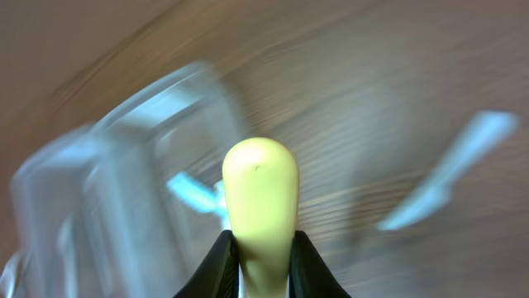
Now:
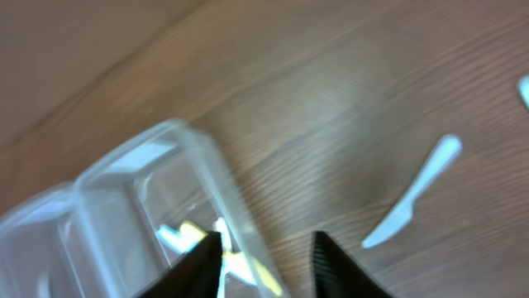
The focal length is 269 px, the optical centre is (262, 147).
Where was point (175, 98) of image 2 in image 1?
[202, 54]
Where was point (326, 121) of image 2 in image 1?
[358, 81]
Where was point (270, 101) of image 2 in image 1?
[299, 59]
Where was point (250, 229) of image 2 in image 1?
hidden
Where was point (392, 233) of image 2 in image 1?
[422, 210]
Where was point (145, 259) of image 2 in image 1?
[158, 215]
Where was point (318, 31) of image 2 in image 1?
out of view
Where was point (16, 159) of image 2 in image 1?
[52, 110]
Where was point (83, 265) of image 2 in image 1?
[101, 215]
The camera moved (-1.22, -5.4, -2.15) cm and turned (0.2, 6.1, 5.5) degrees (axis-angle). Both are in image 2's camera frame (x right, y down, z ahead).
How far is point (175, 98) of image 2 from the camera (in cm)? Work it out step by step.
Match in image 1: (202, 54)
Lens distortion: small
With the camera's turn undone = (202, 54) rotated by (-0.2, -6.1, -5.5) degrees = (162, 60)
Disparity in y = 60 - 98 = -38 px
Pixels from centre = 60 - 147 = -87 px
Depth = (focal length · move down - pixels from centre · move ahead) / disparity = (269 · (-5.4) - (-87) · (-2.15)) / (-38) = (-1452.6 - 187.05) / (-38) = -1639.65 / (-38) = 43.1 cm
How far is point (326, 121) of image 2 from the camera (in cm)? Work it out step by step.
Match in image 1: (358, 81)
Lens distortion: small
With the camera's turn undone = (358, 81) rotated by (-0.2, -6.1, -5.5) degrees = (320, 77)
Disparity in y = 77 - 121 = -44 px
Pixels from centre = 77 - 147 = -70 px
Depth = (focal length · move down - pixels from centre · move ahead) / disparity = (269 · (-5.4) - (-70) · (-2.15)) / (-44) = (-1452.6 - 150.5) / (-44) = -1603.1 / (-44) = 36.4 cm
